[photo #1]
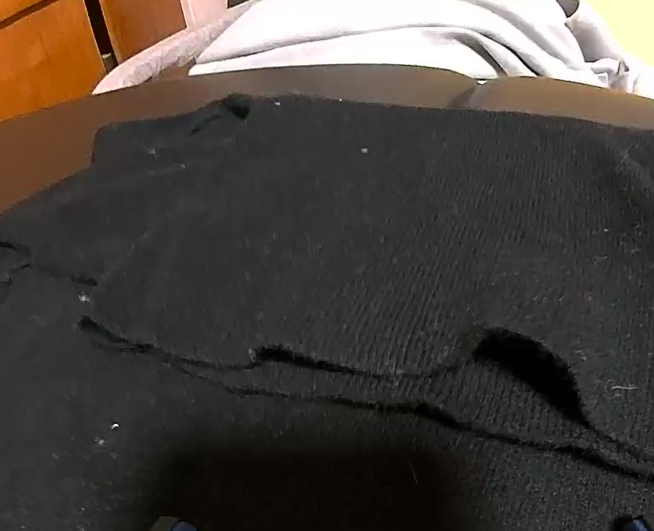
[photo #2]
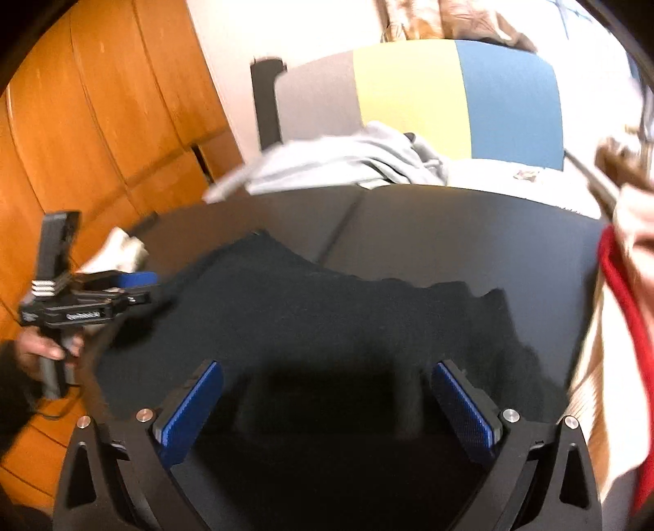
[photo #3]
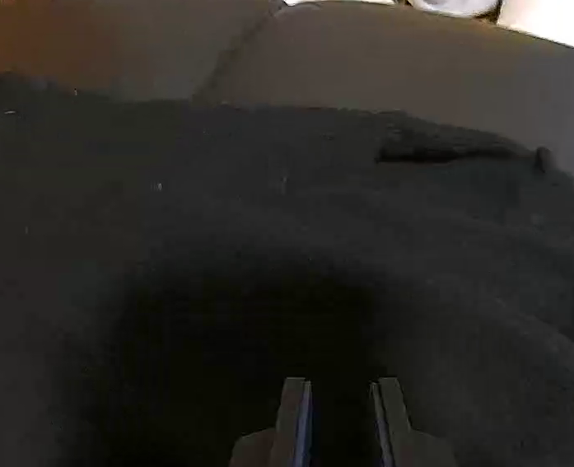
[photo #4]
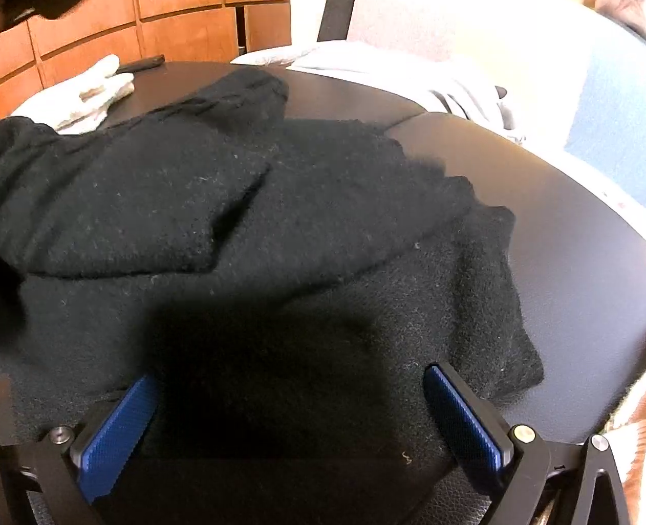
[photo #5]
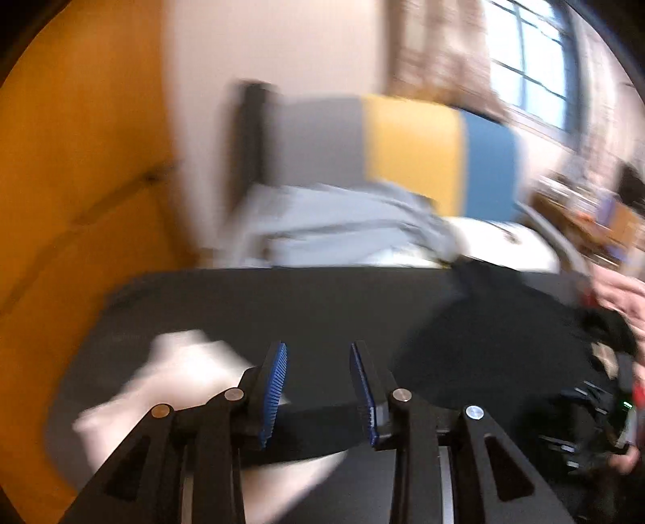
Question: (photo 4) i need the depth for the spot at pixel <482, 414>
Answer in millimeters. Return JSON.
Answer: {"value_mm": 78}

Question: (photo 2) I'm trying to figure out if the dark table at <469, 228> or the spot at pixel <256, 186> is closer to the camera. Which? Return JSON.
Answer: {"value": "dark table at <469, 228>"}

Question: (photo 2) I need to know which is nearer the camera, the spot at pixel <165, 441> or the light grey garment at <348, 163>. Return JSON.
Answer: {"value": "spot at pixel <165, 441>"}

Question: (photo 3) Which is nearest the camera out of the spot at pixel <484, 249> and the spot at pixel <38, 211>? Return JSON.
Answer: {"value": "spot at pixel <484, 249>"}

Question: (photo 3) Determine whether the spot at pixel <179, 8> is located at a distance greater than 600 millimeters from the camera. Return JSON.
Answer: {"value": false}

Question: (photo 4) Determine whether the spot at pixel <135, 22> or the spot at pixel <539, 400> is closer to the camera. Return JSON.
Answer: {"value": "spot at pixel <539, 400>"}

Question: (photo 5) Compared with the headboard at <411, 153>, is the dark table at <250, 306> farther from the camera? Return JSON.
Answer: {"value": false}

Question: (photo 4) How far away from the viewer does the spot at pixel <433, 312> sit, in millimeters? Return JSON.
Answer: {"value_mm": 142}

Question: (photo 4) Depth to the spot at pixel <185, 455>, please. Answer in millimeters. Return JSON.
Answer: {"value_mm": 97}

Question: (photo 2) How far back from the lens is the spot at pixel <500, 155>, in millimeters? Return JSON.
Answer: {"value_mm": 635}

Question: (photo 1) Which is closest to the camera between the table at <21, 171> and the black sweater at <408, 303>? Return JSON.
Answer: {"value": "black sweater"}

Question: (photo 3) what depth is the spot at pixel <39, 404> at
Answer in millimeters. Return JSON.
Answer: {"value_mm": 168}

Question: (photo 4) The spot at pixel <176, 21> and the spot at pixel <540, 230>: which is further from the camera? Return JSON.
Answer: {"value": "spot at pixel <176, 21>"}

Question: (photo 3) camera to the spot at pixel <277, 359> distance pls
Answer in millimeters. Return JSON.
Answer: {"value_mm": 158}

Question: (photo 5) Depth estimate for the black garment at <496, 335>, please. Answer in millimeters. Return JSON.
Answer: {"value_mm": 346}

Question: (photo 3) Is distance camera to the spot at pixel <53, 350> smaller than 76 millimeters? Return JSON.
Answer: {"value": false}

